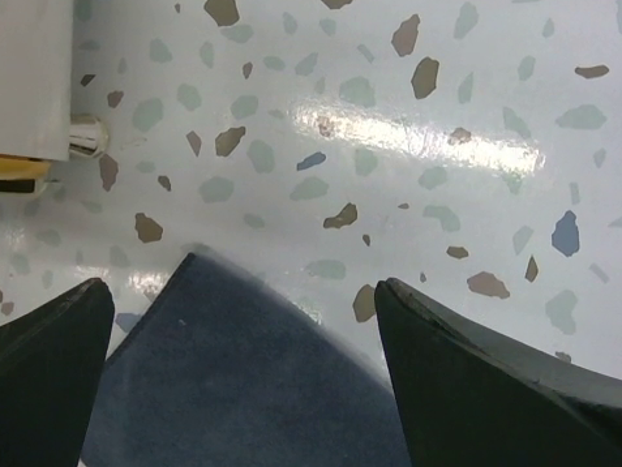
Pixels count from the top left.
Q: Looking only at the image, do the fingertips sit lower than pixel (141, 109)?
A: yes
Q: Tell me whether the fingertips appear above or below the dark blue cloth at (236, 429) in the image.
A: above
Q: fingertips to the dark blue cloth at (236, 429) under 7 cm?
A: no
